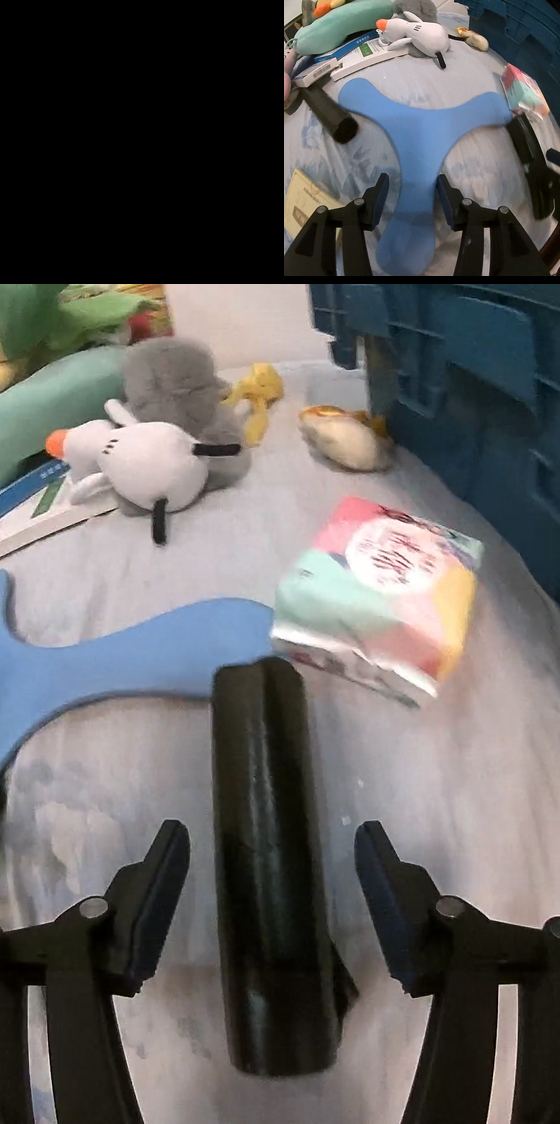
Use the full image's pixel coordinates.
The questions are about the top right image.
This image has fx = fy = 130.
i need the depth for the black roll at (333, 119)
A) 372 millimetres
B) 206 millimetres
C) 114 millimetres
C)
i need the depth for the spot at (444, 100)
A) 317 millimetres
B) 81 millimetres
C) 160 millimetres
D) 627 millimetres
C)
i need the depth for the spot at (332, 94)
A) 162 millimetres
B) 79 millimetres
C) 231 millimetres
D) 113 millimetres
A)
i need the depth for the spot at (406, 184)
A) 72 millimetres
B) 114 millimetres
B)
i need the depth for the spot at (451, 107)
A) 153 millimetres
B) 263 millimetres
A)
